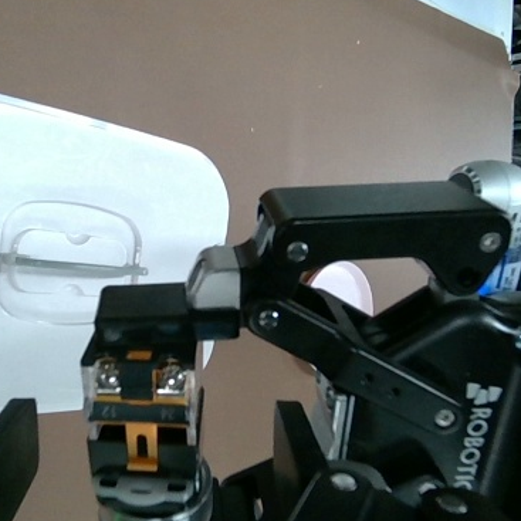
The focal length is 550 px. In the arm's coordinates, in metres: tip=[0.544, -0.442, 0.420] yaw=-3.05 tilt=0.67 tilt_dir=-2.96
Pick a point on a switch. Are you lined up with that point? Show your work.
Switch: pixel (146, 415)
Spot straight below the gripper: (154, 442)
Offset right in the picture: about -0.012 m
Offset up in the picture: about 0.015 m
Picture right, in the arm's axes = (cos(yaw), sin(yaw)) = (cos(-3.05), sin(-3.05)) = (-0.996, -0.091)
Picture up, in the arm's axes = (-sin(yaw), cos(yaw)) = (0.091, -0.996)
Move = offset right * picture right + offset up * picture up = -0.012 * (-0.996, -0.091) + 0.015 * (0.091, -0.996) = (0.013, -0.014) m
Goal = tip + move = (0.544, -0.442) + (0.013, -0.014) = (0.557, -0.456) m
Length of the move = sqrt(0.013^2 + (-0.014)^2) = 0.019 m
Lined up (within 0.02 m)? 0.019 < 0.02, so yes
